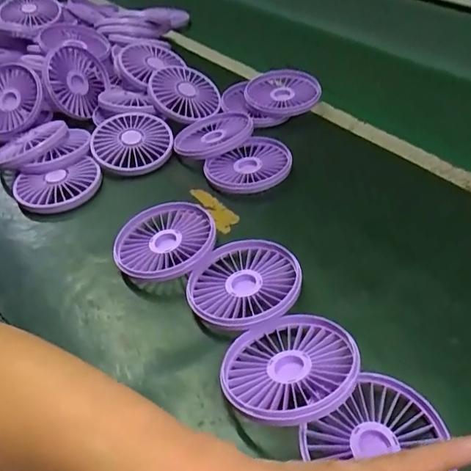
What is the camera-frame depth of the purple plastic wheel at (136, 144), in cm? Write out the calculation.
Opposite edges: (90, 144), (173, 144)
Real size parallel to the image plane ≈ 9.3 cm
Size in the image = 173 - 90 = 83 px
Focal length ≈ 480 px
Depth = focal length × real size / size in the image = 480 × 9.3 / 83 = 53.8 cm
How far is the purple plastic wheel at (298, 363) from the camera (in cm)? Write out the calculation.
Opposite edges: (219, 368), (360, 368)
Real size parallel to the image plane ≈ 9.2 cm
Size in the image = 360 - 219 = 141 px
Depth = focal length × real size / size in the image = 480 × 9.2 / 141 = 31.3 cm
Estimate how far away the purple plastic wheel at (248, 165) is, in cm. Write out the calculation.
Opposite edges: (213, 187), (288, 148)
Real size parallel to the image plane ≈ 8.7 cm
Size in the image = √((288 - 213)² + (187 - 148)²) = 85 px
Depth = focal length × real size / size in the image = 480 × 8.7 / 85 = 49.1 cm
